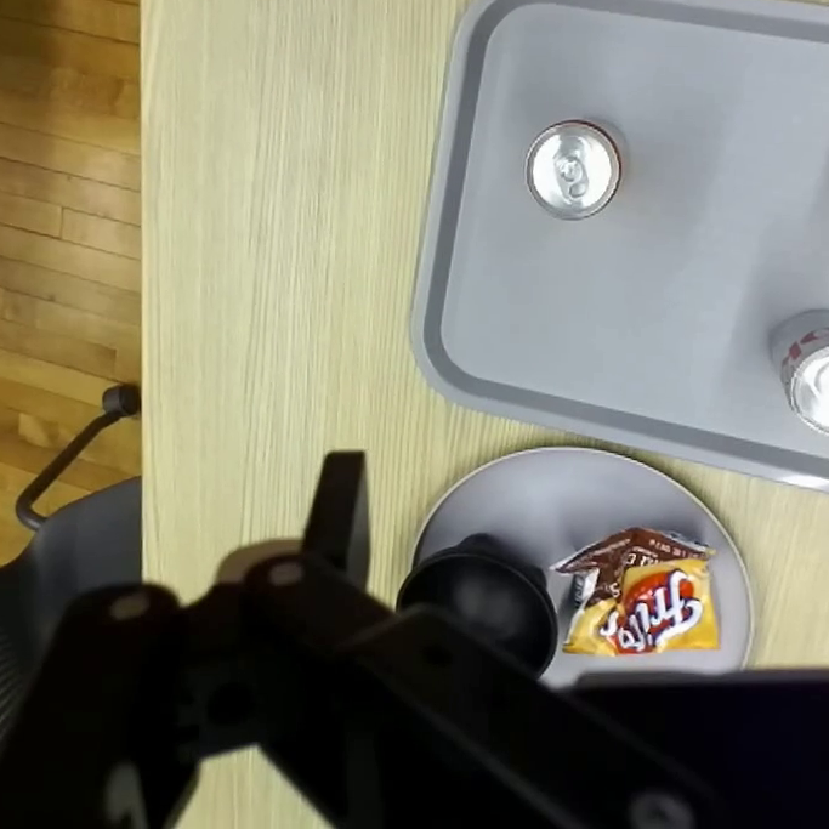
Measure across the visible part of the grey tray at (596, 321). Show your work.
Real size ≈ 30.1 cm
Edge pixels: (739, 468), (808, 5)
Apparent size = √((808 - 739)² + (468 - 5)²) = 468 px
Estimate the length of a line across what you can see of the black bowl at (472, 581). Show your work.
Real size ≈ 11.0 cm
Edge pixels: (421, 561), (557, 626)
Apparent size = √((557 - 421)² + (626 - 561)²) = 151 px
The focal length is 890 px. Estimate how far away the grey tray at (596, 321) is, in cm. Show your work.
Depth = focal length · real size / apparent size = 890 · 30.1 / 468 = 57.2 cm
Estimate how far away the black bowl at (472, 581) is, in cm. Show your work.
Depth = focal length · real size / apparent size = 890 · 11.0 / 151 = 64.8 cm
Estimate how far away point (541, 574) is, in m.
0.685
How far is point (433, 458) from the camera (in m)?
0.697
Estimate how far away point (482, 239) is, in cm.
63.8
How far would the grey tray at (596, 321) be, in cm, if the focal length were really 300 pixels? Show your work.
Depth = focal length · real size / apparent size = 300 · 30.1 / 468 = 19.3 cm
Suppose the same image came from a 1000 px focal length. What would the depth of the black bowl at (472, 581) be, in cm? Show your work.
Depth = focal length · real size / apparent size = 1000 · 11.0 / 151 = 72.8 cm
